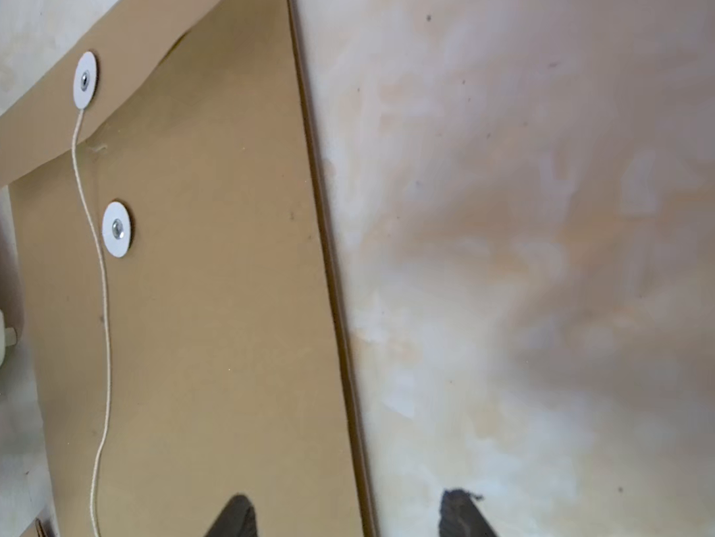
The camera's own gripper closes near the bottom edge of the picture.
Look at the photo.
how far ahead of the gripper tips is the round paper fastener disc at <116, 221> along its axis about 13.2 centimeters
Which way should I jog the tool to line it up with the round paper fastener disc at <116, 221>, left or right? left
